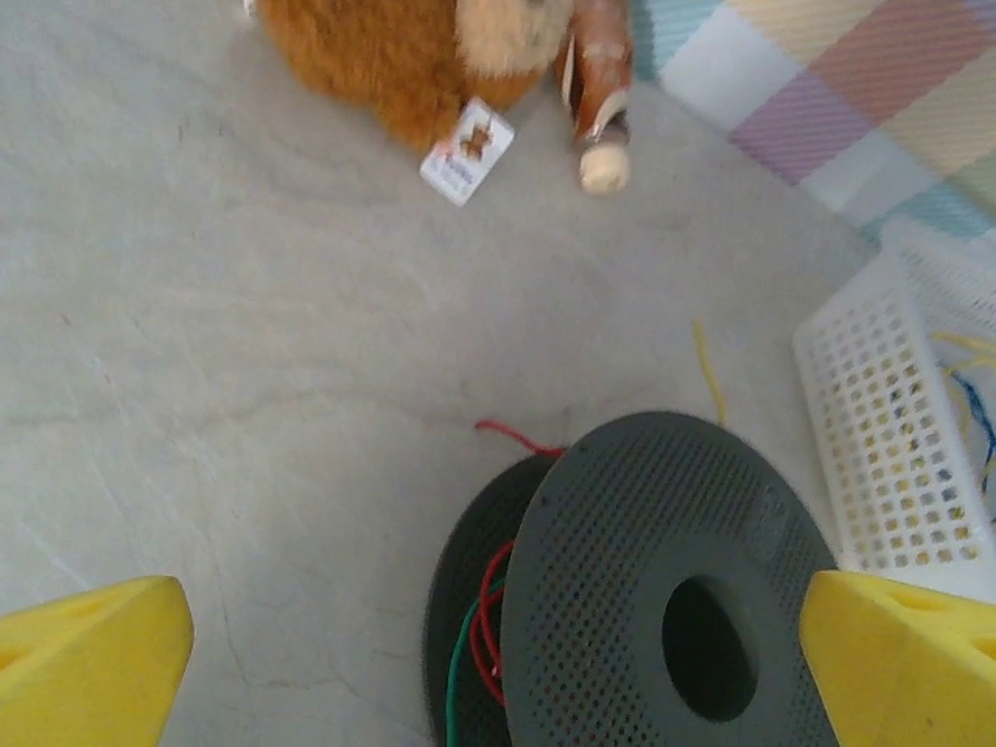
[request] Of the gripper's right or left sides in the wrist camera view, which one has the dark grey perforated spool @ [662, 520]?
[reply] right
[request] If this photo were mirrored left to right, would the dark grey perforated spool @ [662, 520] end up on the left half?
[reply] yes
[request] To spot the white basket @ [911, 514] near the beginning of an edge-to-edge sweep of the photo, should the sweep begin at the left or right edge?
[reply] right
